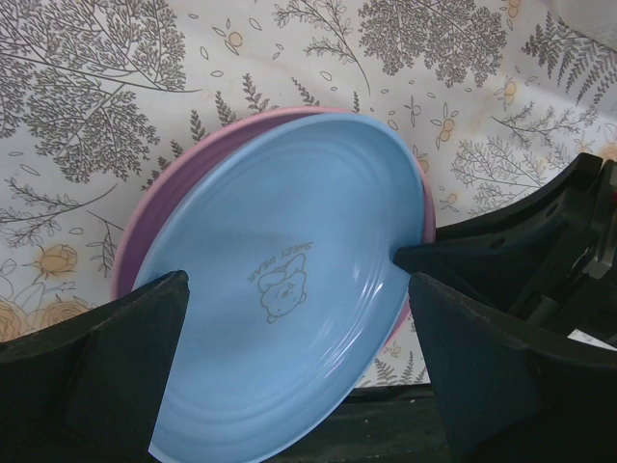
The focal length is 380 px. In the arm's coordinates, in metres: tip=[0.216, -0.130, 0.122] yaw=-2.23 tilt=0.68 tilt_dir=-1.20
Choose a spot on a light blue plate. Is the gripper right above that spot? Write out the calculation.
Light blue plate: pixel (283, 240)
Going straight down, the gripper lands at: (257, 239)
Gap right in the picture ~ 0.016 m
Gap up in the picture ~ -0.005 m
Picture right, in the arm's axes = (cos(yaw), sin(yaw)) = (cos(-2.23), sin(-2.23)) = (-0.612, -0.790)
Picture up, in the arm's axes = (-sin(yaw), cos(yaw)) = (0.790, -0.612)
Move = gap right * picture right + gap up * picture up = 0.016 * (-0.612, -0.790) + (-0.005) * (0.790, -0.612) = (-0.014, -0.010) m
Target = tip + move = (0.216, -0.130) + (-0.014, -0.010) = (0.202, -0.140) m
Length of the move = sqrt((-0.014)**2 + (-0.010)**2) = 0.017 m
Lined up (within 0.02 m)? 0.017 < 0.02, so yes
